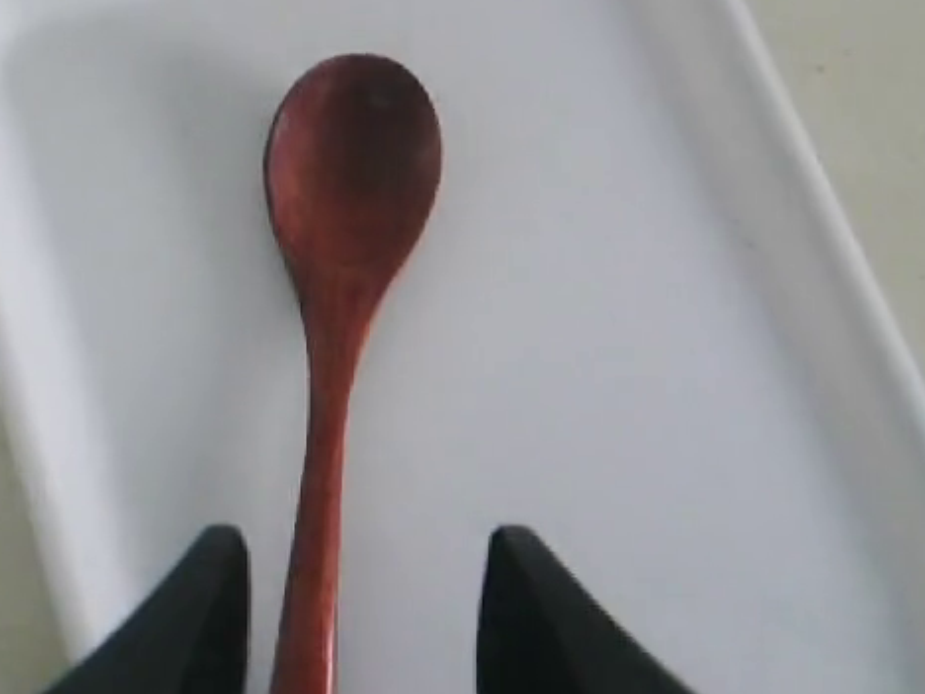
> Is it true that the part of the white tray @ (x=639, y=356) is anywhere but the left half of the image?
yes
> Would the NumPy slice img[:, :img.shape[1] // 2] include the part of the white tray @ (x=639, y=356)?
no
